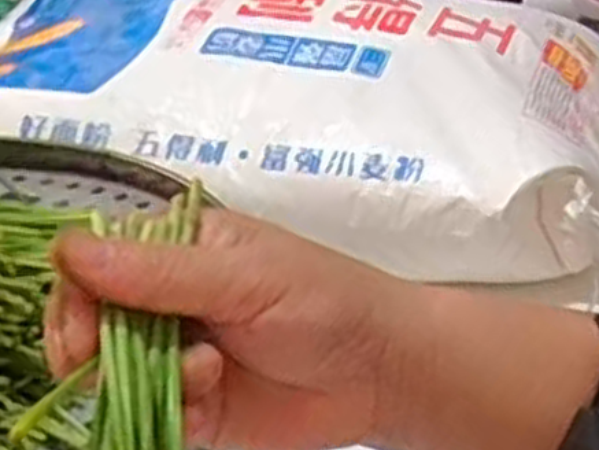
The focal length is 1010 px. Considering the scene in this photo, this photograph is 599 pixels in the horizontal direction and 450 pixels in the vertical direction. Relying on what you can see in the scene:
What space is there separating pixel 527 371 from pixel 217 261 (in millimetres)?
109

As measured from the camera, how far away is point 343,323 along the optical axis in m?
0.320

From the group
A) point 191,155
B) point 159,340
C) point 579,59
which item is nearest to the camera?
point 159,340

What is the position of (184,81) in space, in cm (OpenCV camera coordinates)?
(-9.5, -12.1, 87.1)

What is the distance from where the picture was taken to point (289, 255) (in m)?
0.328

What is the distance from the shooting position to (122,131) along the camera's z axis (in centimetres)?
84.8

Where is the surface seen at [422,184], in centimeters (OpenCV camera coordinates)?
(9.3, -3.0, 75.6)

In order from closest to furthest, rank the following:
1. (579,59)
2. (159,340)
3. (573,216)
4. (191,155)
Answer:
(159,340) < (573,216) < (191,155) < (579,59)

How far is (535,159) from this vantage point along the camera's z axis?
735mm

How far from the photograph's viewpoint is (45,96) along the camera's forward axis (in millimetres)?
876

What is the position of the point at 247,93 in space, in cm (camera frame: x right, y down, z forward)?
(-4.2, -10.8, 84.6)

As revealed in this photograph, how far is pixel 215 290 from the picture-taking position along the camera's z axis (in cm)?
31.2

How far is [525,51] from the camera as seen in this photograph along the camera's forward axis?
879 millimetres

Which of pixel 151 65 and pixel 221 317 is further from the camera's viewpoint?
pixel 151 65

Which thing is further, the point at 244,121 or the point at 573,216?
the point at 244,121

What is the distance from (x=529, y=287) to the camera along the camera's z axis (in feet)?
2.507

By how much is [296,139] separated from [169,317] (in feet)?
1.634

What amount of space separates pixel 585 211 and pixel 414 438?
0.428 m

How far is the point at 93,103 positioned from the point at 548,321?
23.37 inches

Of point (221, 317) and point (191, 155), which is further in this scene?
point (191, 155)

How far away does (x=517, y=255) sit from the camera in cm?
74.0

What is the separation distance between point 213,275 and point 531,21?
2.450ft

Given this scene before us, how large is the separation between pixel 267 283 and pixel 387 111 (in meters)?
0.504
